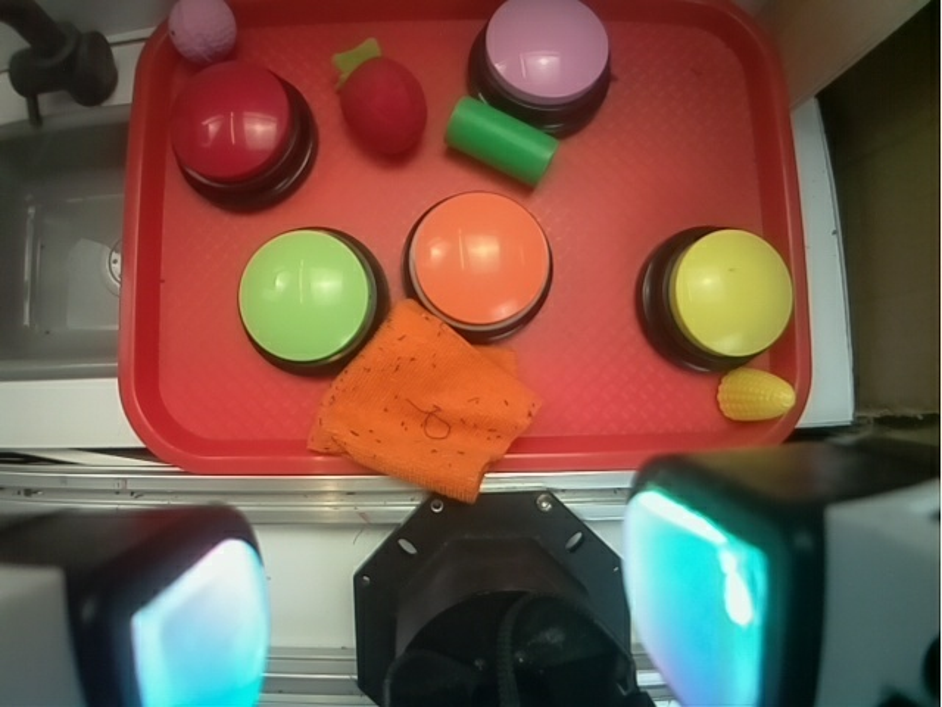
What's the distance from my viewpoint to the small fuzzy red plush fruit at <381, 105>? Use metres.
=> 0.264 metres from the camera.
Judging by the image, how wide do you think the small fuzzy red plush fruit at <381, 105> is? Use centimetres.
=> It measures about 4.6 centimetres.
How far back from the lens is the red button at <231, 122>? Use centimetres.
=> It's roughly 26.2 centimetres from the lens.
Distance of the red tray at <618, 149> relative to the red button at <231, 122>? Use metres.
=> My estimate is 0.232 metres.
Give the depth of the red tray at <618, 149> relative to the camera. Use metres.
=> It's 0.301 metres away.
